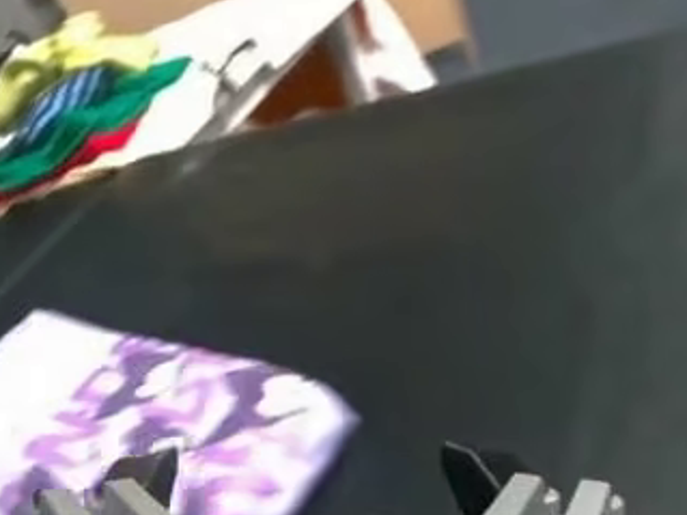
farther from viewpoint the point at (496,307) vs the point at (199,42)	the point at (199,42)
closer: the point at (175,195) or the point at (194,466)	the point at (194,466)
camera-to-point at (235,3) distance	119 centimetres
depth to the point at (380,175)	49 centimetres
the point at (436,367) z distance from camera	32 centimetres
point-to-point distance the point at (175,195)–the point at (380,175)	22 centimetres
